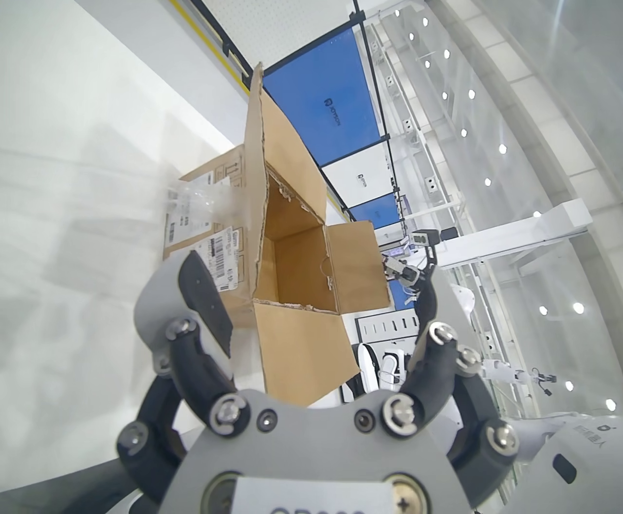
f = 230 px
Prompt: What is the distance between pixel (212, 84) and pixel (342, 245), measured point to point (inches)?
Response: It comes to 71.2 in.

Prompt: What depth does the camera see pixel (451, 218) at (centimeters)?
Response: The camera is 581.7 cm from pixel (451, 218).

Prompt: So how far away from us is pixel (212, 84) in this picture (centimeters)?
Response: Close to 163.0 cm.

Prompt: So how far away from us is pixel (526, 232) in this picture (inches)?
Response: Pixel (526, 232) sits about 161.5 in away.

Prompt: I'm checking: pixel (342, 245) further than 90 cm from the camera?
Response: no

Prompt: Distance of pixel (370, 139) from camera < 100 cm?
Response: no

